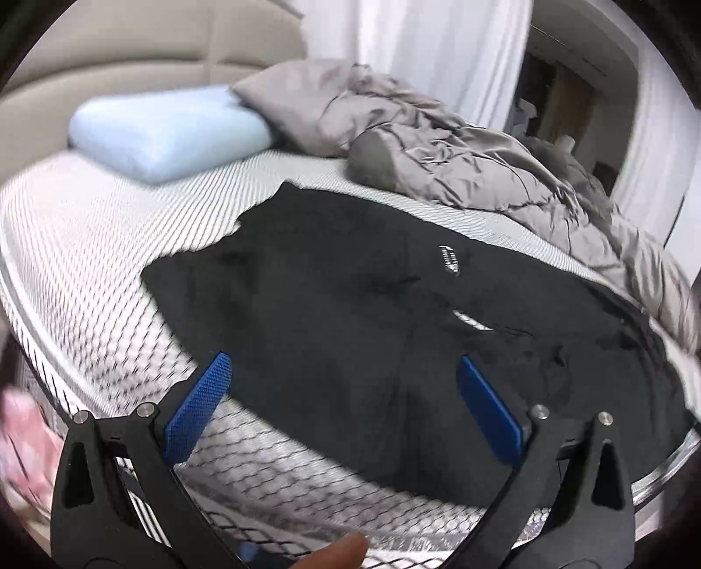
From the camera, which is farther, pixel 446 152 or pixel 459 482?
pixel 446 152

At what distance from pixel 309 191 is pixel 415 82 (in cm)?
212.8

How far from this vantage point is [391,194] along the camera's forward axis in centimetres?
63.1

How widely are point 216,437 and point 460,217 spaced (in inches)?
26.20

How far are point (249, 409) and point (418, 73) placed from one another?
2507 millimetres

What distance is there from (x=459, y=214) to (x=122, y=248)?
703 millimetres

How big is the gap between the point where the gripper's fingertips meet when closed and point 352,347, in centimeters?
7.8

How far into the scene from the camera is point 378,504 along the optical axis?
11.9 cm

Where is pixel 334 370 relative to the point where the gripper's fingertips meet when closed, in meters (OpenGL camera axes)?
(-0.007, -0.031, -0.056)

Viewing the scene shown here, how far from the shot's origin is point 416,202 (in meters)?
0.64

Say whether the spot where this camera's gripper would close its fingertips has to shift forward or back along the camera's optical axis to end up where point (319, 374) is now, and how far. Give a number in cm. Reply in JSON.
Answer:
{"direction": "forward", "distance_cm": 5.1}

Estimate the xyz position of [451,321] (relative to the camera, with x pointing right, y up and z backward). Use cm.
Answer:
(11.3, -4.4, -26.4)

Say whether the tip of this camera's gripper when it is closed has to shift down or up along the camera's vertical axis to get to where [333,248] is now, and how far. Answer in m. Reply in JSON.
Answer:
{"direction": "up", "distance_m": 0.071}

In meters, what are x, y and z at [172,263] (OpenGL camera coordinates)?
(-0.164, 0.015, -0.223)

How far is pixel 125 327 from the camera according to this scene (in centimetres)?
16.6

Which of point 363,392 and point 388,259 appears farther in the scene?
point 388,259

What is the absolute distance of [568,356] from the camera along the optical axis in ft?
0.82

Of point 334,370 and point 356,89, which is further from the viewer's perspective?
point 356,89

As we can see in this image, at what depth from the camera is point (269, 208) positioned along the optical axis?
1.230ft

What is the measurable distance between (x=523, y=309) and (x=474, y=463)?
0.869 ft

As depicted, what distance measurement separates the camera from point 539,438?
0.171 feet

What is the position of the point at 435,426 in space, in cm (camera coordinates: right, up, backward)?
(6.5, -10.5, -16.2)

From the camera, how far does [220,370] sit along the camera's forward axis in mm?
102

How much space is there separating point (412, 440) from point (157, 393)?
0.18 metres

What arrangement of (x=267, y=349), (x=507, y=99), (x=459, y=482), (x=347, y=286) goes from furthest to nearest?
(x=507, y=99)
(x=347, y=286)
(x=267, y=349)
(x=459, y=482)

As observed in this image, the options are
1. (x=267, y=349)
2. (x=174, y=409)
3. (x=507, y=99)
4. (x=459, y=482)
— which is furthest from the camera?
(x=507, y=99)

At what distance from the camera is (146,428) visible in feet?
0.18
